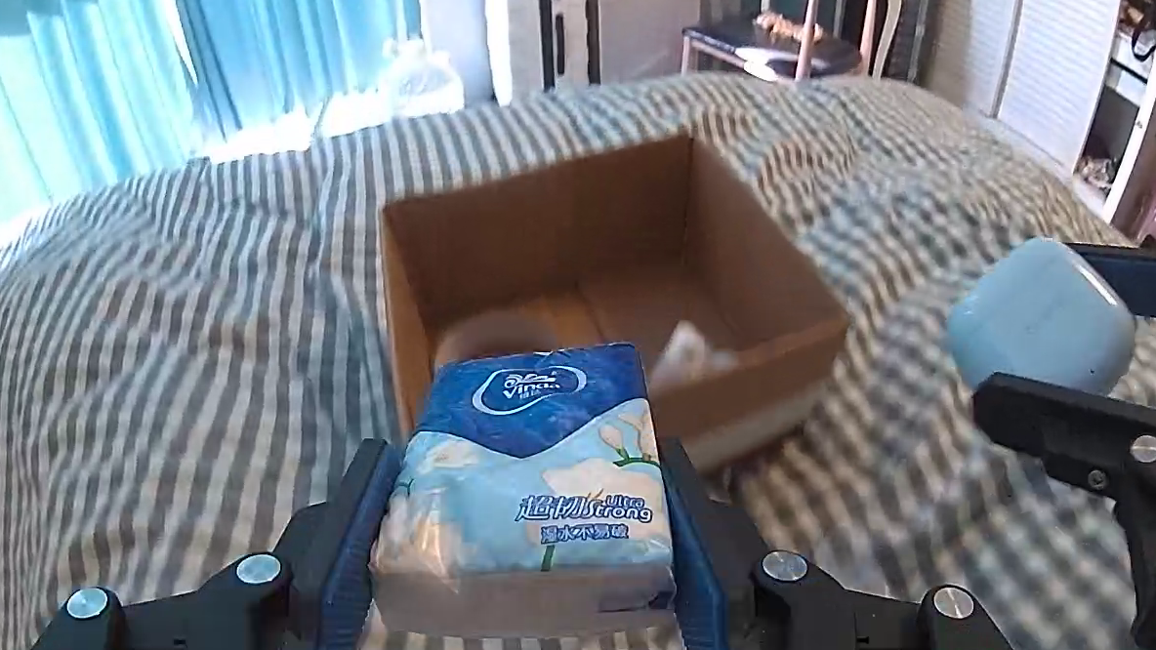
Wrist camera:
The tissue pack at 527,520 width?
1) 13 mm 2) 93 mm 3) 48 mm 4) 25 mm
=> 3
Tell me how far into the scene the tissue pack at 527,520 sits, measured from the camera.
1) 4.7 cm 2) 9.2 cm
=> 2
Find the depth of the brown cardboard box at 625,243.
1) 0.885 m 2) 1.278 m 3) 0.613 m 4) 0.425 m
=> 4
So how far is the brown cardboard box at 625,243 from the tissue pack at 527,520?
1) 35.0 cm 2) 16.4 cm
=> 1
